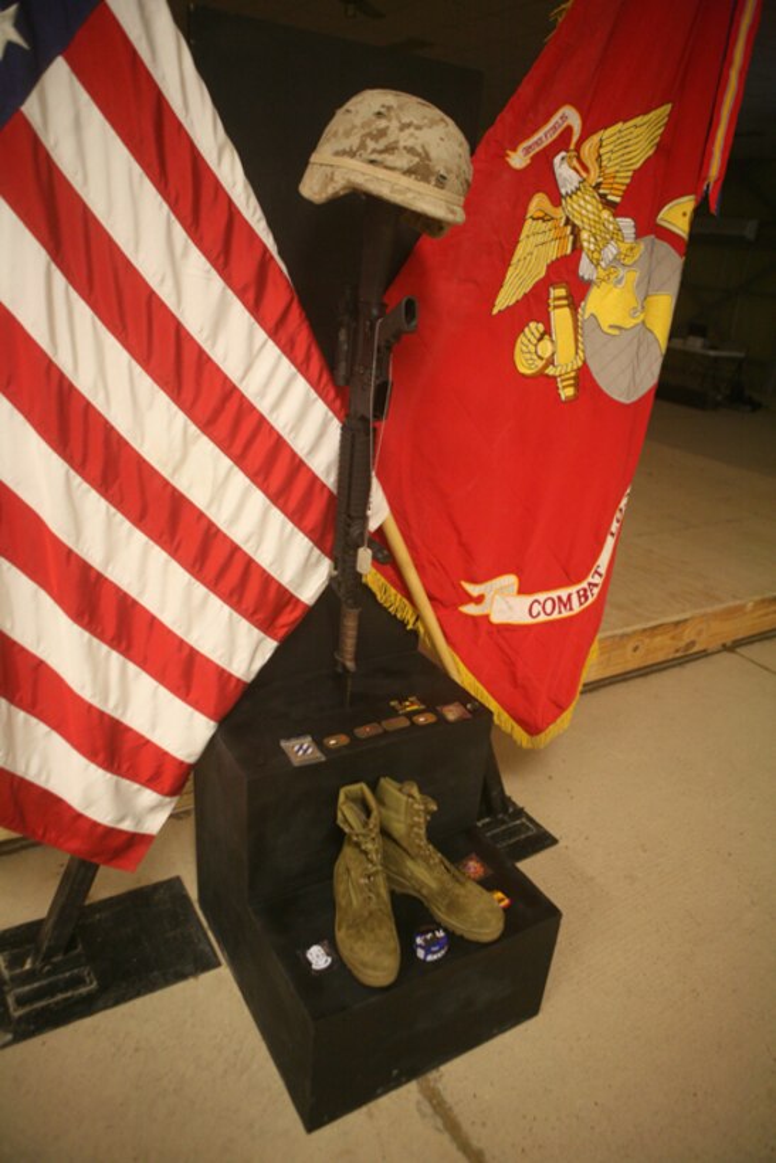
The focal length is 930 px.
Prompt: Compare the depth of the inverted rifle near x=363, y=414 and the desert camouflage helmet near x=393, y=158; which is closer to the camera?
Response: Checking the inverted rifle near x=363, y=414 against the desert camouflage helmet near x=393, y=158, the one with less depth is the desert camouflage helmet.

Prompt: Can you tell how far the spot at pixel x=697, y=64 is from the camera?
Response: From the viewpoint of this photo, the spot at pixel x=697, y=64 is 1.58 metres away.

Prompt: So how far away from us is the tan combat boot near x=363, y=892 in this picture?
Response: Seen from the camera, the tan combat boot near x=363, y=892 lies at a depth of 1.49 metres.

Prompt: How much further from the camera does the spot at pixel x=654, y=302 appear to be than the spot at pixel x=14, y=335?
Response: In this image, the spot at pixel x=654, y=302 is behind the spot at pixel x=14, y=335 by roughly 0.39 metres.

